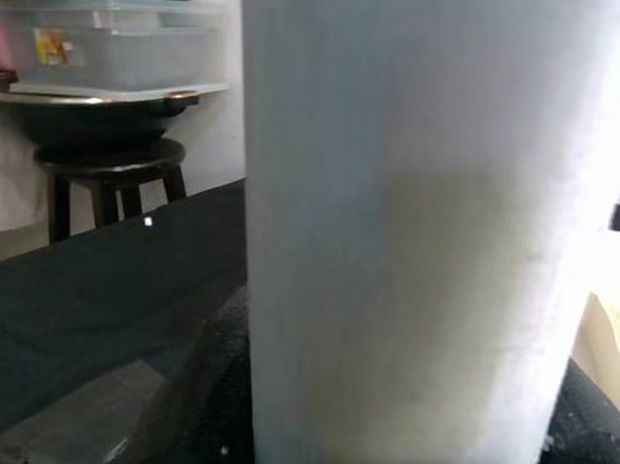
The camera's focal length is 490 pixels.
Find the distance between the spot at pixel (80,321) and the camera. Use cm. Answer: 37.0 centimeters from the camera.
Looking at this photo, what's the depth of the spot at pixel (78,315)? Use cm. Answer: Its depth is about 37.8 centimeters.
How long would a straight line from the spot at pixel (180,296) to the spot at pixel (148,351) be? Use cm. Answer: Just about 7.6 centimeters.
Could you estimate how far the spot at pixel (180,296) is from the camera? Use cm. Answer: About 41.2 centimeters.
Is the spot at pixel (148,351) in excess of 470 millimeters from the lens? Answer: Nope
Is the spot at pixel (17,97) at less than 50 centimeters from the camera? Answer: Nope
